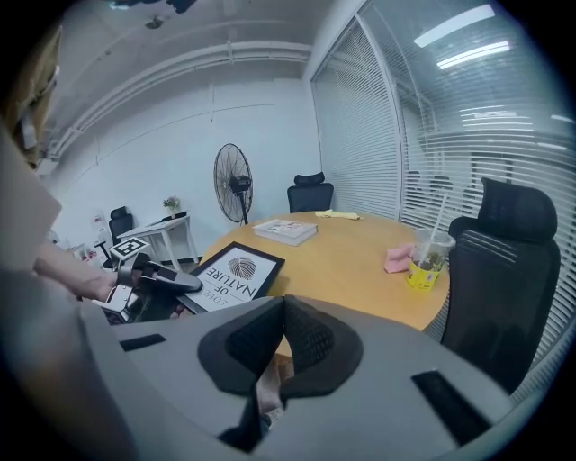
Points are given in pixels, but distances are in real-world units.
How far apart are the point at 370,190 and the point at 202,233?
2.092 m

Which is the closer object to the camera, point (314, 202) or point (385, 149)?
point (385, 149)

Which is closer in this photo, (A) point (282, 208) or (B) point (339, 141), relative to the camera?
(B) point (339, 141)

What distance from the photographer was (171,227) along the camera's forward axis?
129.5cm

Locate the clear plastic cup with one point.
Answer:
(427, 262)

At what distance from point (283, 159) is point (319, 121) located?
2.184 ft

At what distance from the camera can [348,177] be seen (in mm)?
1141

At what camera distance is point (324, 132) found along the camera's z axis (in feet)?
4.454

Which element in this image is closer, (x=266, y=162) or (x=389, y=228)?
(x=389, y=228)

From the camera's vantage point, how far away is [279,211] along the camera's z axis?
6.142ft

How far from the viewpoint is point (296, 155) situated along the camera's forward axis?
169.8cm

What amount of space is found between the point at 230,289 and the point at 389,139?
1073mm

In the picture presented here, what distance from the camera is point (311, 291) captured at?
11.24 inches

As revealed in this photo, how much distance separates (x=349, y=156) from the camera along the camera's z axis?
3.462 feet

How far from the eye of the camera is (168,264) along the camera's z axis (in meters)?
1.797

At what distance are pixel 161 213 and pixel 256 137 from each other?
1.772 m

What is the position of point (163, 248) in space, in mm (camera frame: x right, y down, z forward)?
(-1985, 356, 1727)

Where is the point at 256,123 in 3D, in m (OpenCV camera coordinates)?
(-0.400, -1.372, 1.537)
